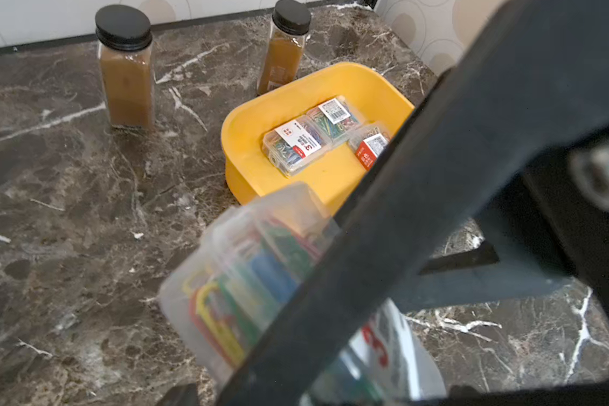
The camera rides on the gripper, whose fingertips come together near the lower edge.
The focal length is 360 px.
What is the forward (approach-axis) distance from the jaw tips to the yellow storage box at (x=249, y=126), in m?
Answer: about 0.309 meters
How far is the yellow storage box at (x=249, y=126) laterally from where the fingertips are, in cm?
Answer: left 7.5 centimeters
